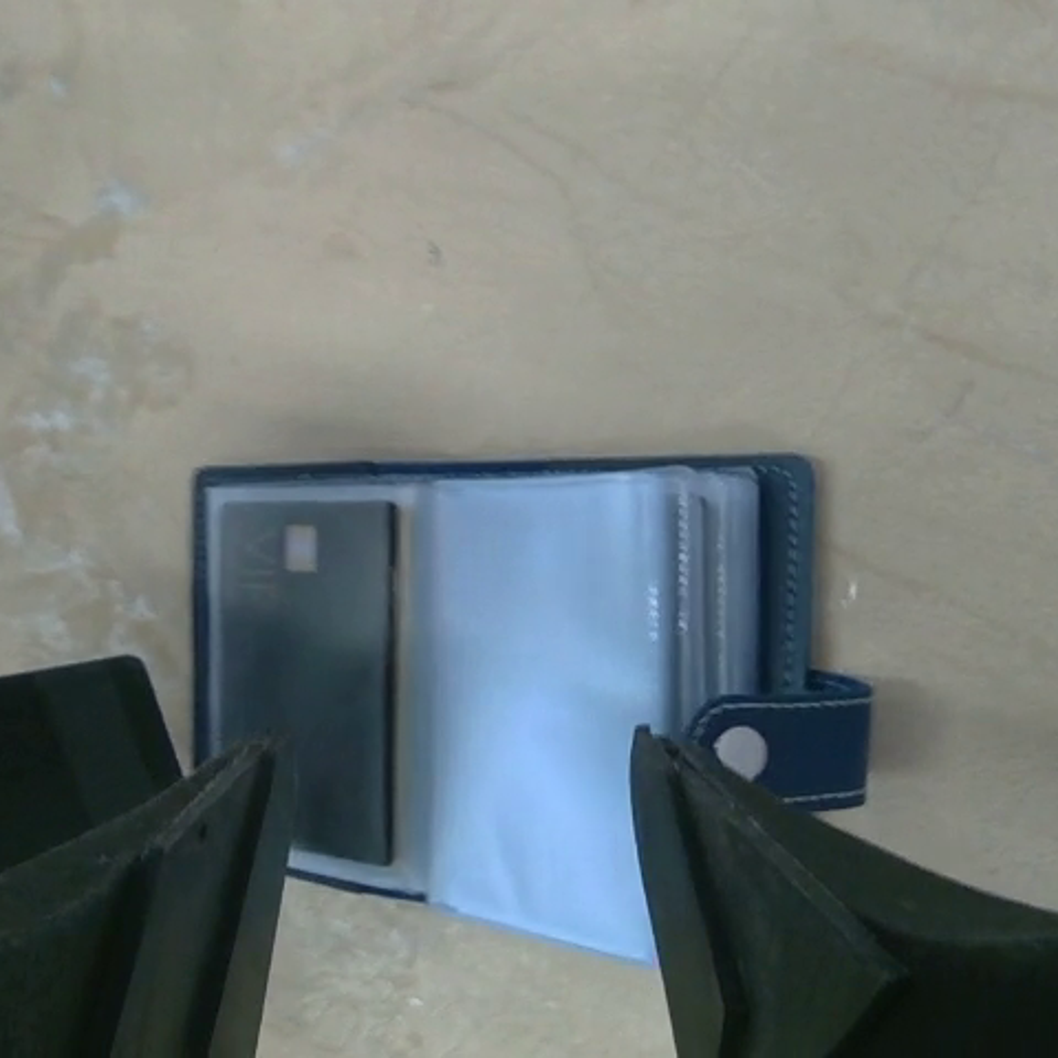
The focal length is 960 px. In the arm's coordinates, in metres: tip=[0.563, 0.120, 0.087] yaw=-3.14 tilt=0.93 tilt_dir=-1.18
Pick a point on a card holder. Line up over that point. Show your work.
Card holder: pixel (468, 616)
Where the gripper would land: (577, 742)
Offset right in the image ≈ -0.025 m
Offset up in the image ≈ 0.026 m
Image right, in the arm's axes = (cos(yaw), sin(yaw)) = (cos(-3.14), sin(-3.14)) = (-1.000, -0.002)
Image up, in the arm's axes = (-sin(yaw), cos(yaw)) = (0.002, -1.000)
Move = offset right * image right + offset up * image up = -0.025 * (-1.000, -0.002) + 0.026 * (0.002, -1.000) = (0.025, -0.026) m
Goal = tip + move = (0.563, 0.120) + (0.025, -0.026) = (0.588, 0.094) m
Length of the move = sqrt(0.025^2 + (-0.026)^2) = 0.036 m
Lined up before moving (within 0.02 m)? 0.036 >= 0.02, so no
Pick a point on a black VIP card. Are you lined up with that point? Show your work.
Black VIP card: pixel (305, 552)
Where the gripper would land: (577, 742)
Offset right in the image ≈ -0.071 m
Offset up in the image ≈ 0.042 m
Image right, in the arm's axes = (cos(yaw), sin(yaw)) = (cos(-3.14), sin(-3.14)) = (-1.000, -0.002)
Image up, in the arm's axes = (-sin(yaw), cos(yaw)) = (0.002, -1.000)
Move = offset right * image right + offset up * image up = -0.071 * (-1.000, -0.002) + 0.042 * (0.002, -1.000) = (0.071, -0.042) m
Goal = tip + move = (0.563, 0.120) + (0.071, -0.042) = (0.634, 0.078) m
Length of the move = sqrt(0.071^2 + (-0.042)^2) = 0.082 m
Lined up (within 0.02 m)? 0.082 >= 0.02, so no
